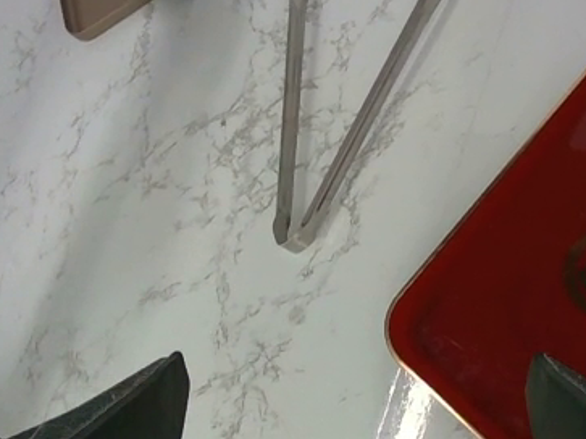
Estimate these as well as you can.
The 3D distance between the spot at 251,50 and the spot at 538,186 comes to 0.267 metres.
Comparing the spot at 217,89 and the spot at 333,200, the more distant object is the spot at 217,89.
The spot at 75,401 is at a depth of 0.499 metres.
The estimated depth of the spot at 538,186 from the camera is 0.377 metres.
